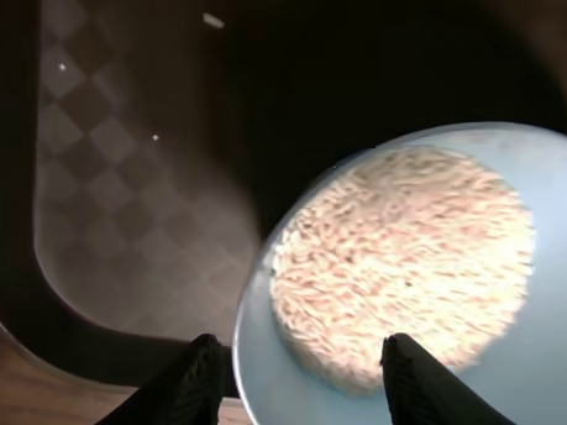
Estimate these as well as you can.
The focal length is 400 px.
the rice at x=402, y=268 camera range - 13.1 cm
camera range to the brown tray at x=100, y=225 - 13.9 cm
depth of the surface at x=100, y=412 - 16.4 cm
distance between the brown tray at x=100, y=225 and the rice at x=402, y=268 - 10.3 cm
